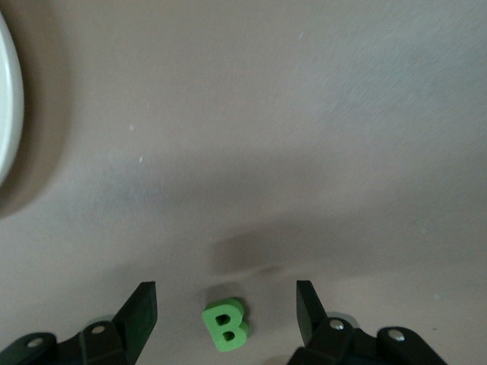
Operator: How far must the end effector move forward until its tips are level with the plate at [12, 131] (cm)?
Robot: 1.1
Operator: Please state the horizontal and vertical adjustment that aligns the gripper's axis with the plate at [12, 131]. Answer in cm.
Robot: 12.0 to the left, 8.9 up
